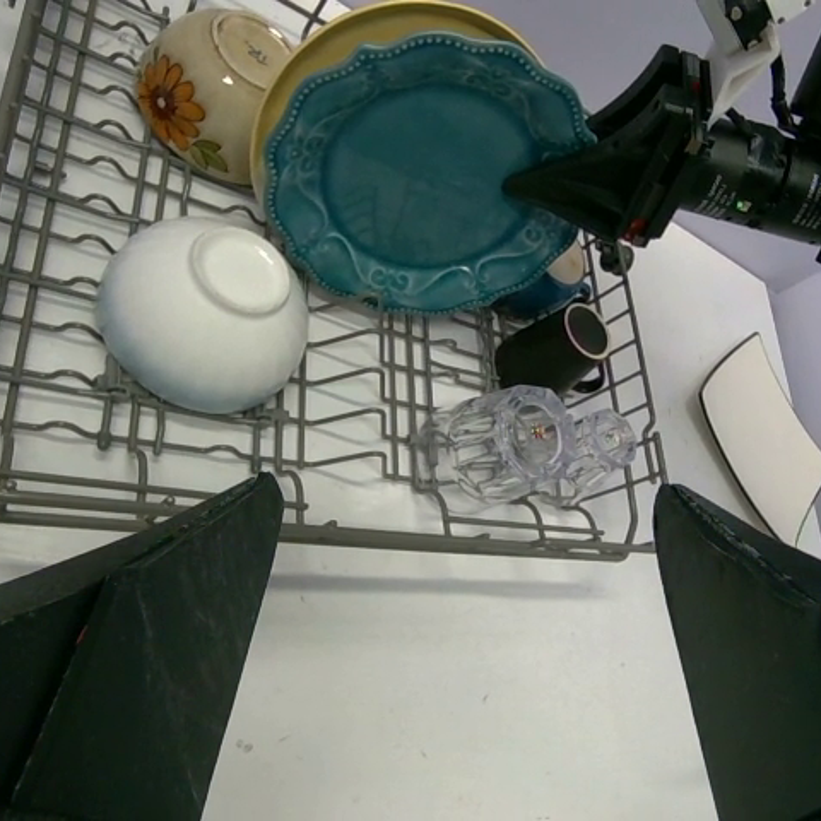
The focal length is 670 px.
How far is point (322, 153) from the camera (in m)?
0.389
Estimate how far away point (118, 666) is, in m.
0.087
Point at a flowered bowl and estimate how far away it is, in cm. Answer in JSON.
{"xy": [211, 64], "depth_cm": 40.9}
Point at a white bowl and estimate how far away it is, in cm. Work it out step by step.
Pixel: (204, 308)
Edges: (174, 403), (233, 226)
Size in the image = sqrt((233 - 174)**2 + (403 - 226)**2) = 187 px
Real size ~ 10.3 cm
Depth = focal length * real size / size in the image = 670 * 10.3 / 187 = 36.9 cm
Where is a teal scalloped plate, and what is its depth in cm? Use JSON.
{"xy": [394, 146], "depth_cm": 39.9}
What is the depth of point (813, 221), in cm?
40.3
